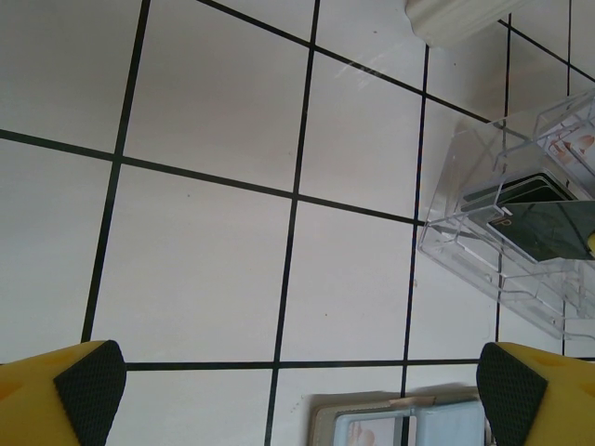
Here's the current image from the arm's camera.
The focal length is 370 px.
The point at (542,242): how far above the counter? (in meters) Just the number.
0.050
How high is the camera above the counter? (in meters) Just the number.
0.199
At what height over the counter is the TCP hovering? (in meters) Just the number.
0.114
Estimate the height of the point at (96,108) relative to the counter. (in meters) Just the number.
0.000
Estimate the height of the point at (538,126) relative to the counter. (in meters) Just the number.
0.068
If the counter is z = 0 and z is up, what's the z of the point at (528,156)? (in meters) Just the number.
0.064
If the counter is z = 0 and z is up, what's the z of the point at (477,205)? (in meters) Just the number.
0.040
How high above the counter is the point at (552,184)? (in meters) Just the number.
0.076
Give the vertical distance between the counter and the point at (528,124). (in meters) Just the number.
0.061
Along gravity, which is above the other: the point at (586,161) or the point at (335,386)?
point at (586,161)
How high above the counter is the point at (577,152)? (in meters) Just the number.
0.079
